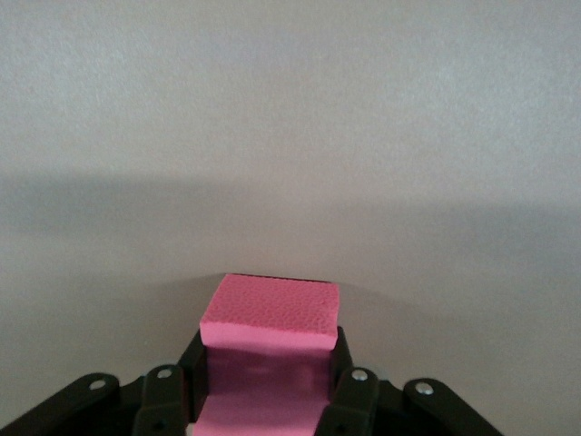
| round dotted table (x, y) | Not in this picture |
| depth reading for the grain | Not in frame |
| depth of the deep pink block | 153 millimetres |
